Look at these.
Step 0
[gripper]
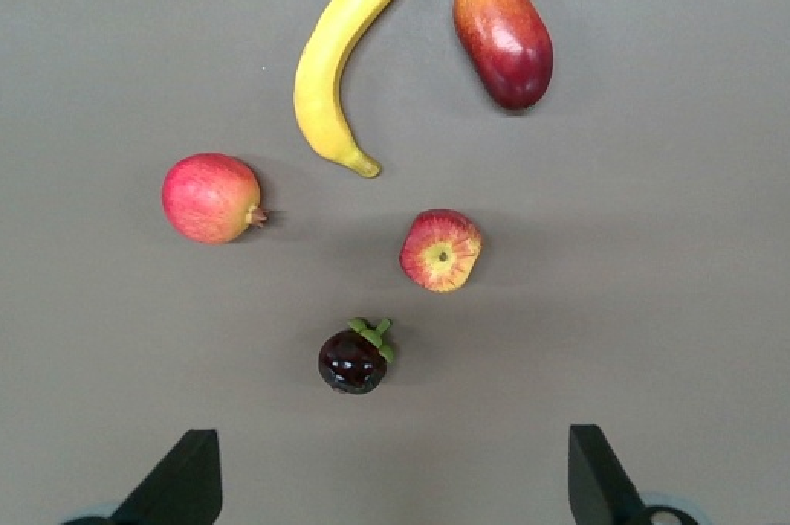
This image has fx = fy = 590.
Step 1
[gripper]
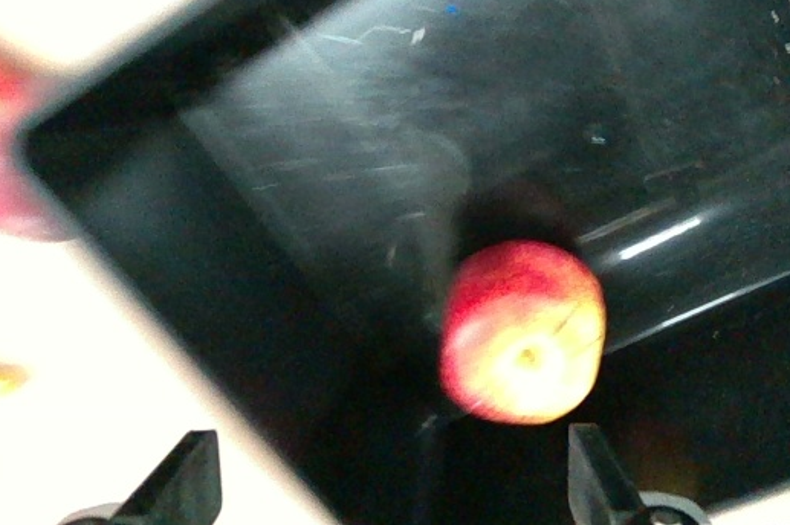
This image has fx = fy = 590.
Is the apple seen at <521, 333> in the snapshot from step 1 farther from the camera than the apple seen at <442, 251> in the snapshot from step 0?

No.

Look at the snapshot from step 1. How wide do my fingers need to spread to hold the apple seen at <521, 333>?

Approx. 0.065 m.

